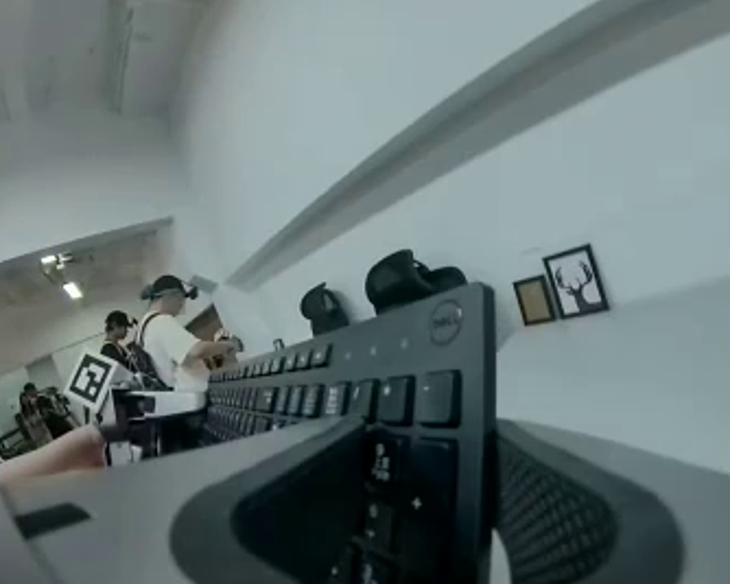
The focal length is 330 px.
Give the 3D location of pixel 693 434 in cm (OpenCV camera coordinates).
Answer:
(37.6, 18.5, 25.9)

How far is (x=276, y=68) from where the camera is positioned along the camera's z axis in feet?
4.061

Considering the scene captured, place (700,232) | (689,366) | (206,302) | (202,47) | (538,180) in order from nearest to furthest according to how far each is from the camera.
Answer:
(689,366), (700,232), (538,180), (202,47), (206,302)

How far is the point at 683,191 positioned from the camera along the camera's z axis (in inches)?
20.65

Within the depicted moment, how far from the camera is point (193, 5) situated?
1.518 meters

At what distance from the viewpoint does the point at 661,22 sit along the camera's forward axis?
0.412m

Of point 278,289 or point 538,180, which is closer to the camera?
point 538,180

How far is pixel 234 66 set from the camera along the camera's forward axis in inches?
57.71

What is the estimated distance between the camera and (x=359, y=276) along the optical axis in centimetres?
149.4

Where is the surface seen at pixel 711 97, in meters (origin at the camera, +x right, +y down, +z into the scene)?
(0.741, -0.428, 0.400)

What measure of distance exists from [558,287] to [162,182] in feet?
9.012

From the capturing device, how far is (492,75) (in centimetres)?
70.4

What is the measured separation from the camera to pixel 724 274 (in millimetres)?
485

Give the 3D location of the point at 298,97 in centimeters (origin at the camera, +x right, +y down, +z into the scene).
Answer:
(-28.8, -75.1, 119.2)

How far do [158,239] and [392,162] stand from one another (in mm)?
2632

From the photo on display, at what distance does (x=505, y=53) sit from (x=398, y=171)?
1.874 feet

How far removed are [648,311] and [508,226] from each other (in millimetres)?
466

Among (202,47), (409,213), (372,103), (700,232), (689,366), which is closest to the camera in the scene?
(689,366)

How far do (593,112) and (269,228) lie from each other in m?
1.470

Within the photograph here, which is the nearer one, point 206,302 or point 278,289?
point 278,289

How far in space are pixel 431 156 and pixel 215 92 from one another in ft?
4.750

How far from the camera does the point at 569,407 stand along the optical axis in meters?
0.462

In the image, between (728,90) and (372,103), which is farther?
(372,103)
